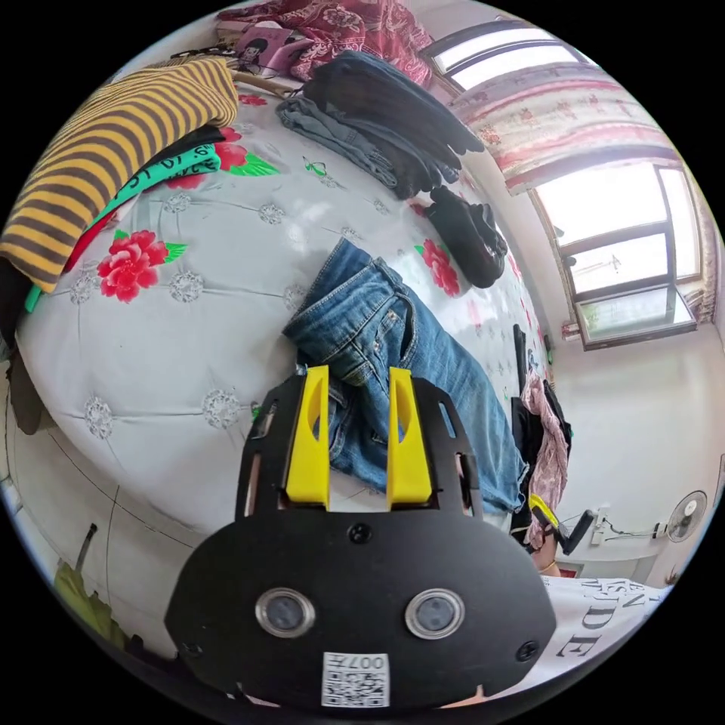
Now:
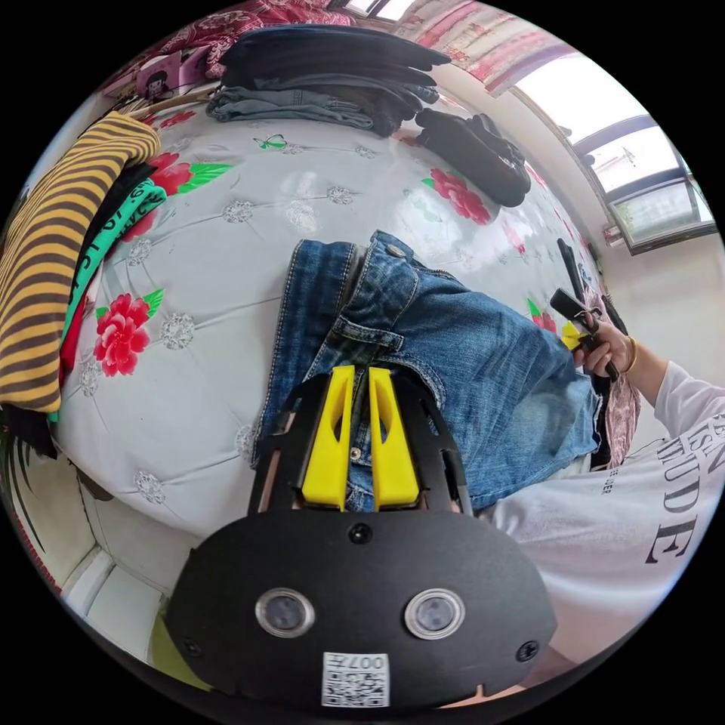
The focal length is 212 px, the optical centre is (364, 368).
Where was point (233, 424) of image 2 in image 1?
[206, 383]
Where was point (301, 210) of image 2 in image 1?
[318, 236]
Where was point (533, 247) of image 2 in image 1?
[489, 325]
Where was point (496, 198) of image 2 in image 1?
[470, 277]
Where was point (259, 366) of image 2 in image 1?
[246, 344]
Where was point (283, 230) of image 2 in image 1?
[299, 247]
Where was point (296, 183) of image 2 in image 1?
[321, 212]
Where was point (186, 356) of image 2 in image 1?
[186, 309]
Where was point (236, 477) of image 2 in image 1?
[191, 434]
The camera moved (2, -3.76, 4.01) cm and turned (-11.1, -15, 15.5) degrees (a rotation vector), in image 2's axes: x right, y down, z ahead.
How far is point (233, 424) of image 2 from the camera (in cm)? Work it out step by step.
Match in image 1: (206, 383)
Lens distortion: too large to triangulate
Depth ≈ 16.5 cm
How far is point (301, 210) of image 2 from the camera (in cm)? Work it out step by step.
Match in image 1: (318, 236)
Lens distortion: too large to triangulate
Depth ≈ 20.9 cm
